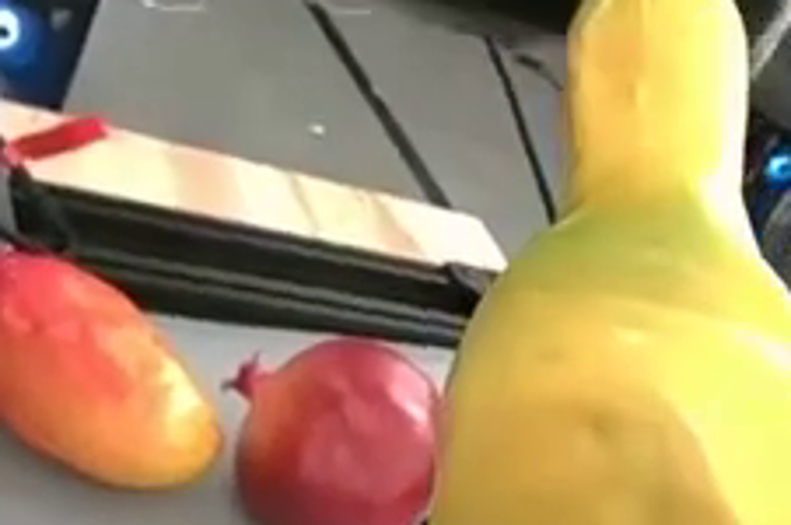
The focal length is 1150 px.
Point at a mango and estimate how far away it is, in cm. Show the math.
Pixel: (78, 365)
Opposite edges: (12, 434), (135, 310)
Apparent span = sqrt((135 - 12)^2 + (434 - 310)^2) = 175 px
True span: about 5.9 cm
Distance = focal length * true span / apparent span = 1150 * 5.9 / 175 = 38.8 cm
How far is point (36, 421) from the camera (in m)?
0.388
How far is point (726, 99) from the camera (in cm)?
10.1
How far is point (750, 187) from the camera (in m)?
3.455
